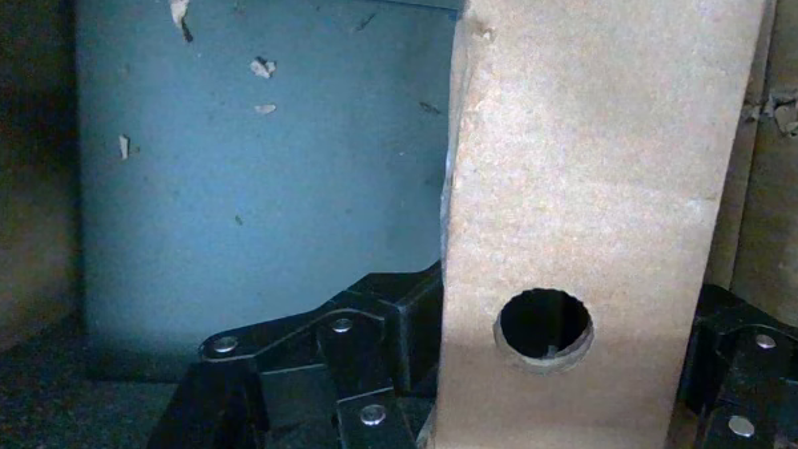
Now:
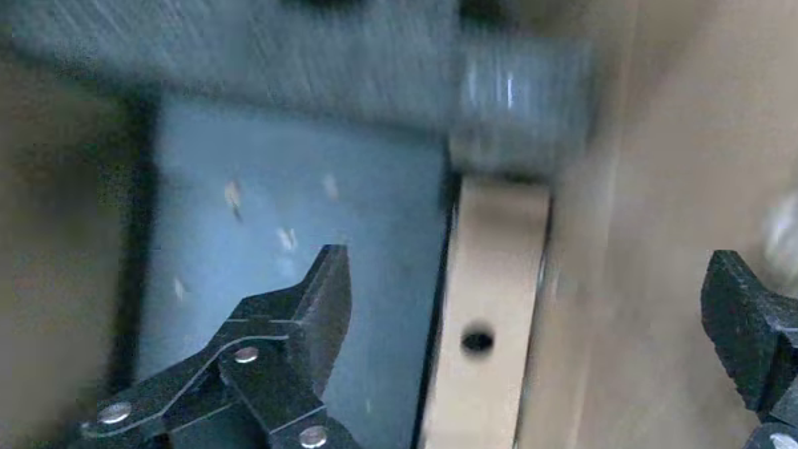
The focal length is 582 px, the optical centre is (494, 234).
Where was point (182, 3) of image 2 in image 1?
out of view
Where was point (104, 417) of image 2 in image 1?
on the gripper
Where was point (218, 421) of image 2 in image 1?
on the gripper
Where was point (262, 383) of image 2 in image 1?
on the gripper
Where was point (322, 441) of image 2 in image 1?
on the gripper
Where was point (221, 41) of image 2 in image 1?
out of view
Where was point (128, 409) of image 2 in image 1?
on the gripper
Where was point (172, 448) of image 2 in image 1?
on the gripper
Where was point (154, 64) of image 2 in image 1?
out of view
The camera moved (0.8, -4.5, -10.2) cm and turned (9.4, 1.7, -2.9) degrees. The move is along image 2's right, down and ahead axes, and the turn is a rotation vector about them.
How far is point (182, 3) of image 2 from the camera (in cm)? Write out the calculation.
Match in image 1: out of view, so can't triangulate
Depth: about 24.3 cm
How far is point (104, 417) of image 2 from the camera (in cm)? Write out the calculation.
Match in image 1: it moves with the camera, so can't triangulate
Depth: about 8.9 cm
